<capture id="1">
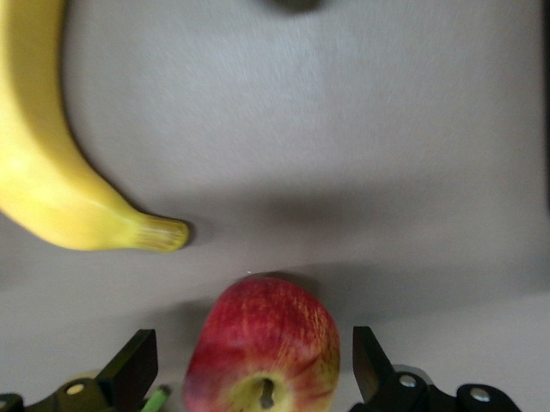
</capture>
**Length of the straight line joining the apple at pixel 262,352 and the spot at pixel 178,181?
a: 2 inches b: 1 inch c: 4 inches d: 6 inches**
c: 4 inches

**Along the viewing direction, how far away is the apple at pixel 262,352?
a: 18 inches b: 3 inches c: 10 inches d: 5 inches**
d: 5 inches

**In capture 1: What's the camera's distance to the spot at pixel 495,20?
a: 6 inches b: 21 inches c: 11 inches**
a: 6 inches

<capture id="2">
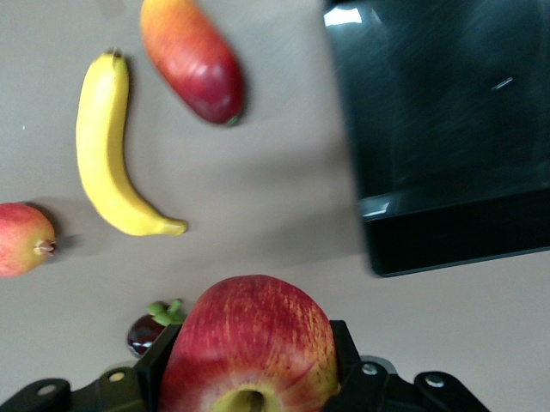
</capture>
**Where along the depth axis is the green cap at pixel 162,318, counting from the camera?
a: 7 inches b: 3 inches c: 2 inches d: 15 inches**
d: 15 inches

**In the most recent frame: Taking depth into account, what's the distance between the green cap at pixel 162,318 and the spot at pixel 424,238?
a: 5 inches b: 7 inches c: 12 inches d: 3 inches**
c: 12 inches

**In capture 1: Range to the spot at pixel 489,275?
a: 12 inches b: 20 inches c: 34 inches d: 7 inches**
d: 7 inches

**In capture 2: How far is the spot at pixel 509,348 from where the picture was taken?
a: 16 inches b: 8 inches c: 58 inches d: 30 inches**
a: 16 inches

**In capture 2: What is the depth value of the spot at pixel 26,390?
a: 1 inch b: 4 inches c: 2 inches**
b: 4 inches

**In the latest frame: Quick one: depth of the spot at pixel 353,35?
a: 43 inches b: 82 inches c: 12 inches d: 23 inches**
c: 12 inches

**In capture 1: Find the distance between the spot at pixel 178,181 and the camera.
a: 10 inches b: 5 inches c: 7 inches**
c: 7 inches

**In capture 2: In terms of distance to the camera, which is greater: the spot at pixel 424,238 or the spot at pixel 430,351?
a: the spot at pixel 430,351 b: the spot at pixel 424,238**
a: the spot at pixel 430,351

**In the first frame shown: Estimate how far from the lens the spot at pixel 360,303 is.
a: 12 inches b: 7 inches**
b: 7 inches

